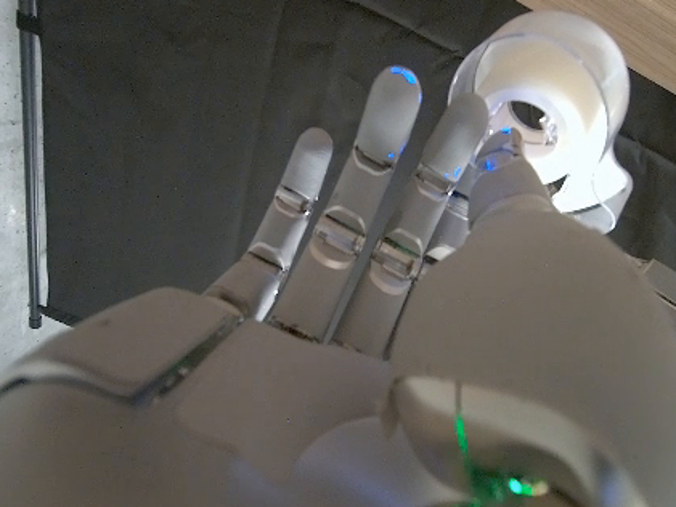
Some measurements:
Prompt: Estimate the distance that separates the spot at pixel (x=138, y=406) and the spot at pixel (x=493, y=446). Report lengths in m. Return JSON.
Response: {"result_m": 0.050}

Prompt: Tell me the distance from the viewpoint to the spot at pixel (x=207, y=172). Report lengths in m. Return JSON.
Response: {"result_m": 0.687}

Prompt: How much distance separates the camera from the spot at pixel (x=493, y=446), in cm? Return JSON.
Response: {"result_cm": 4.4}

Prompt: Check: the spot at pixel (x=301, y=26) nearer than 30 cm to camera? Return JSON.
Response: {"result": false}

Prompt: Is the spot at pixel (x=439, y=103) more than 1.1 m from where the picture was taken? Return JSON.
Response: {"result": false}

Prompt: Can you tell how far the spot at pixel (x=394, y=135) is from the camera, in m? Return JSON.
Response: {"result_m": 0.117}

